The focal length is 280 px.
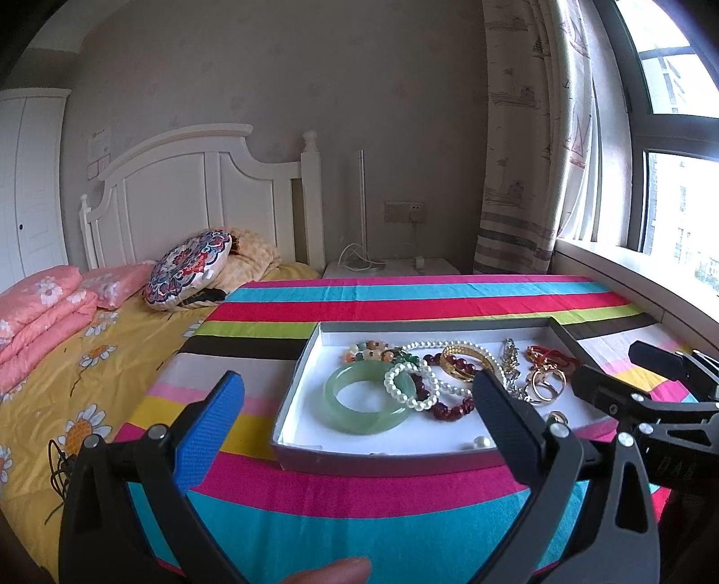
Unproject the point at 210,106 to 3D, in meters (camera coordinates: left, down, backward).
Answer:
(0.669, -0.853, -0.902)

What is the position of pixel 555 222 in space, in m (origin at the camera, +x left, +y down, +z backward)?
(-0.522, -0.195, -0.581)

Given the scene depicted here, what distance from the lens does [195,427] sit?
0.07 metres

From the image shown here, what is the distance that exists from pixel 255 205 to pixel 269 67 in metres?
0.65

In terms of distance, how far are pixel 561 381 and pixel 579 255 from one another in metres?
0.53

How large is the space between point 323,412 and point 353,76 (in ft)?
3.94

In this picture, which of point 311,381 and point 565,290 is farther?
point 565,290

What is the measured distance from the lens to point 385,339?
304 millimetres

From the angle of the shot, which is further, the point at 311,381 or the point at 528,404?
the point at 311,381

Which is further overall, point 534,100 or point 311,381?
point 534,100

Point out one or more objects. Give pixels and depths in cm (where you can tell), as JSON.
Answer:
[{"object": "jade bangle", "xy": [366, 404]}, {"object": "patterned cushion", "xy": [188, 267], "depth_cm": 73.1}]

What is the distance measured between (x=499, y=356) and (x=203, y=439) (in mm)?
289

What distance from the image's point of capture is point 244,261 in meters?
0.93

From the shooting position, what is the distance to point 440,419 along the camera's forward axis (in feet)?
0.67

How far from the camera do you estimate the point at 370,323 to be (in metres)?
0.30

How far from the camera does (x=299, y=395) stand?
0.22m

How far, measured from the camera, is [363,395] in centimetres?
23.6

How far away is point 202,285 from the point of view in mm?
730
